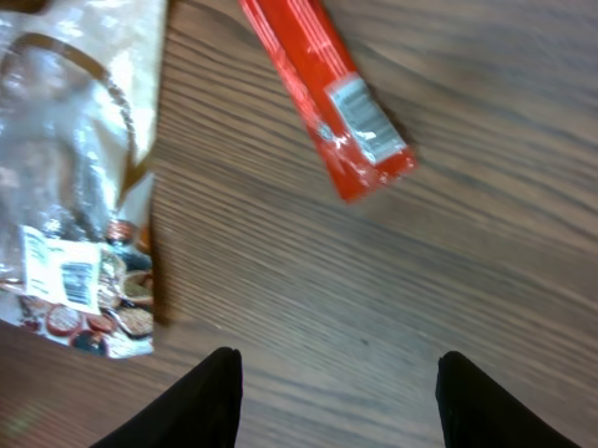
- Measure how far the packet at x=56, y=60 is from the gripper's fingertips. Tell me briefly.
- Roughly 19 centimeters.
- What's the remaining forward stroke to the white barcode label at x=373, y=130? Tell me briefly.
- Looks like 10 centimeters.
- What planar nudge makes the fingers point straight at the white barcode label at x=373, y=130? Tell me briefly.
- Slide 1 centimeter to the right and 4 centimeters up.
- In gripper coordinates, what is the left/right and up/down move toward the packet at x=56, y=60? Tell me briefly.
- The gripper should go 13 centimeters left and 6 centimeters up.
